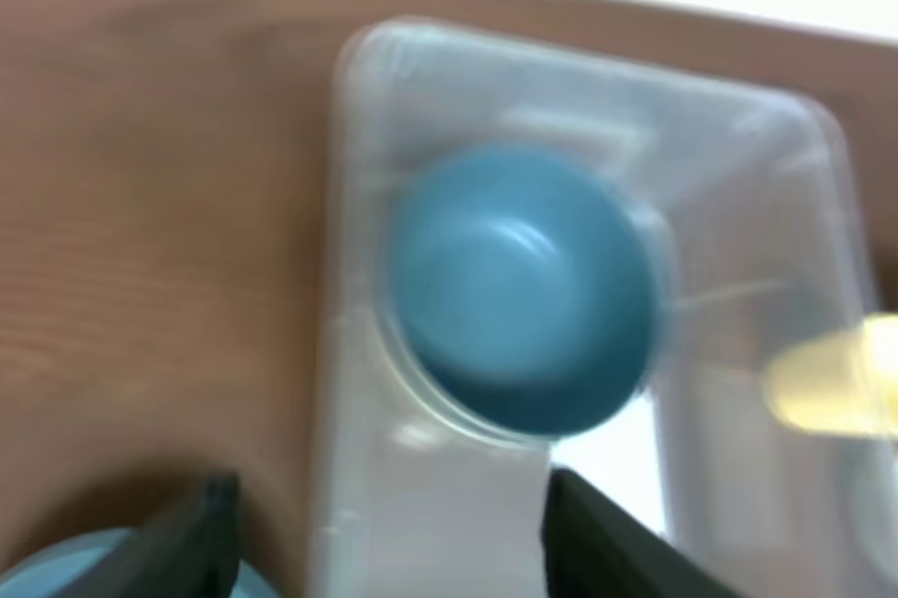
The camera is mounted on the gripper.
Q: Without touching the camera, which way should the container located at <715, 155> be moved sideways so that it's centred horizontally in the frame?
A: left
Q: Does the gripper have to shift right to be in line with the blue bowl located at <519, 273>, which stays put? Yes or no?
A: yes
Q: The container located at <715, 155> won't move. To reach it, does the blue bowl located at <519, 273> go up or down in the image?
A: up
